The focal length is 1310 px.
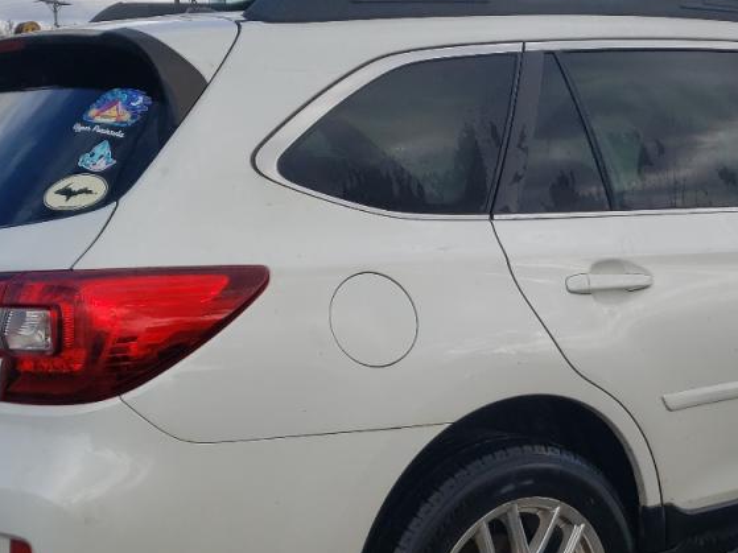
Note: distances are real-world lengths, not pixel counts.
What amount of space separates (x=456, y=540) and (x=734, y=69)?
5.50 feet

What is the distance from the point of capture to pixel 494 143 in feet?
10.3

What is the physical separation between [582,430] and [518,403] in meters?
0.27

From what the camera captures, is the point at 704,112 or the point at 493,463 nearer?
the point at 493,463

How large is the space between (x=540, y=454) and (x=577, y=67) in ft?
3.37

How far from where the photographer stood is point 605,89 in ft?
11.1

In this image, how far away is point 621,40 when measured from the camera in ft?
11.4

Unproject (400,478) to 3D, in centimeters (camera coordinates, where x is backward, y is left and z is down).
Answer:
(-278, -7, 43)

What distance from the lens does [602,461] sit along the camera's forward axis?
3204mm

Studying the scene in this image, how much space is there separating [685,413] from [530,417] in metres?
0.44

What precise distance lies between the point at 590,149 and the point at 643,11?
0.52 meters

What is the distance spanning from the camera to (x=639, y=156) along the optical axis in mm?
3370

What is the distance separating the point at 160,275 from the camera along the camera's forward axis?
8.49 ft

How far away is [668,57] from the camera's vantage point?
11.7ft

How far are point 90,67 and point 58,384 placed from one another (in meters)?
0.85

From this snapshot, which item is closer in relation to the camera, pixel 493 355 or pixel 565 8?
pixel 493 355

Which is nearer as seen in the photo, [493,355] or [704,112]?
[493,355]

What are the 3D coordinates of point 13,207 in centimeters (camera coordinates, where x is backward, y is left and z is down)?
(-286, 74, -14)

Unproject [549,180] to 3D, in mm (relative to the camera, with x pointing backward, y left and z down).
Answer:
(-3182, -441, -234)

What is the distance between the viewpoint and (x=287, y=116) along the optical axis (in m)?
2.86

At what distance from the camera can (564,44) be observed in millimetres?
3346
